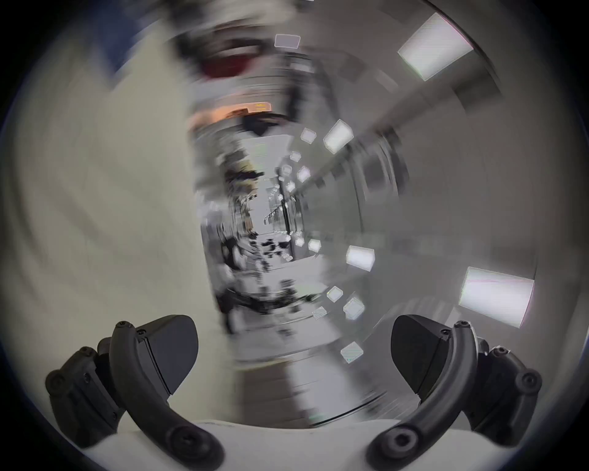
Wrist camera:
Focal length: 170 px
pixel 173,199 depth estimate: 51 cm
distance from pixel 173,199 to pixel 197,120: 57 cm
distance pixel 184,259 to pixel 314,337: 277 cm
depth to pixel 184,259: 60 cm
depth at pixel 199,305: 71 cm
